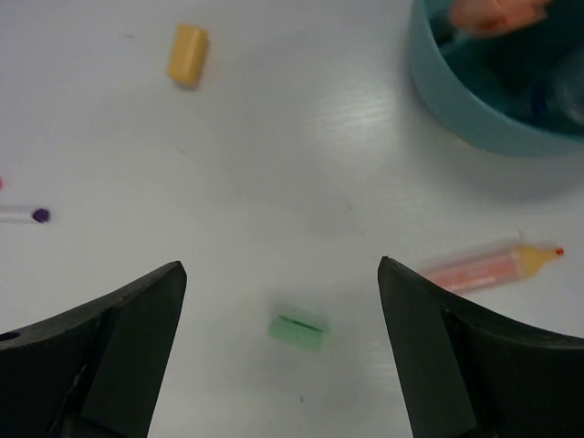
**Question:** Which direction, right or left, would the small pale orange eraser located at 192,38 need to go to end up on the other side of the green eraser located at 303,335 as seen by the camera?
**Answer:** right

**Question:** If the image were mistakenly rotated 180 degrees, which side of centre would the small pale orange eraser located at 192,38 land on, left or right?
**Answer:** right

